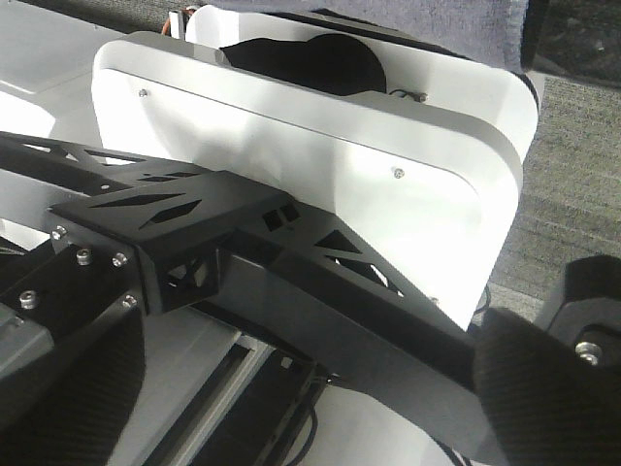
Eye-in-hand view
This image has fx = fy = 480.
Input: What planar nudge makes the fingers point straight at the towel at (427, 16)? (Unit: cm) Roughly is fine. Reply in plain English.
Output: Shift it 5cm right and 8cm up.
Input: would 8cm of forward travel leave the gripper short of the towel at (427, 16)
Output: yes
